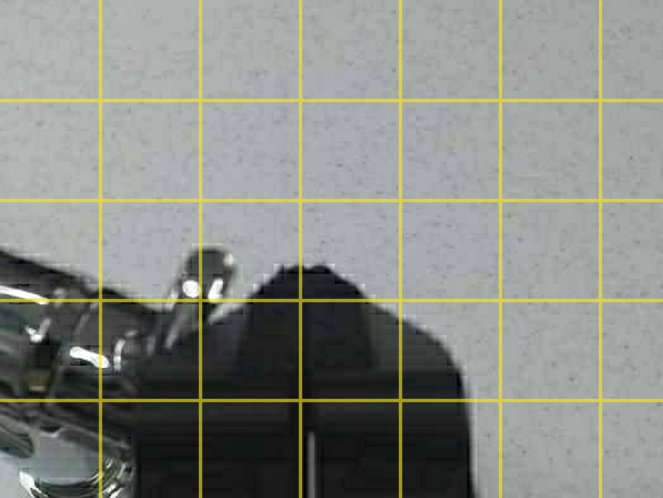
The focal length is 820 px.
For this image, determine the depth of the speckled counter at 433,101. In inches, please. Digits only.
19.1
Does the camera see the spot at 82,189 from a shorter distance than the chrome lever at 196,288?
no
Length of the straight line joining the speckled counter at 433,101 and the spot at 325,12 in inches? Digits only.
3.7
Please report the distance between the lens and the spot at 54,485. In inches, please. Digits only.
14.5
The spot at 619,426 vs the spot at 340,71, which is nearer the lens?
spot at 619,426
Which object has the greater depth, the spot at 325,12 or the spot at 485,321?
spot at 325,12
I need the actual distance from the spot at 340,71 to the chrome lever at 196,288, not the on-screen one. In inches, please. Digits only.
12.1
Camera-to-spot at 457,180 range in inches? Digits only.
18.2
